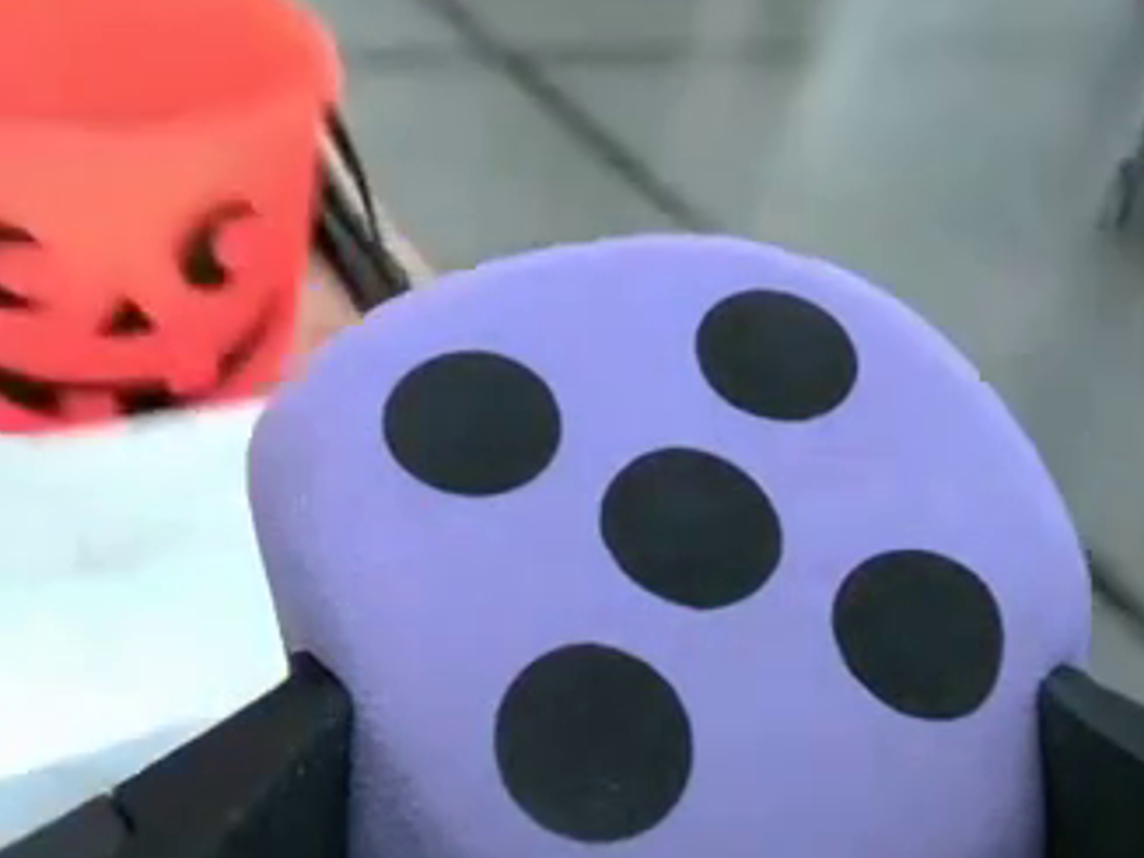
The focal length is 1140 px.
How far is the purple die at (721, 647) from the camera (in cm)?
10.3
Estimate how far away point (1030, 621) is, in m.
0.102
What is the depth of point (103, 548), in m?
0.362
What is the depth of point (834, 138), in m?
3.124
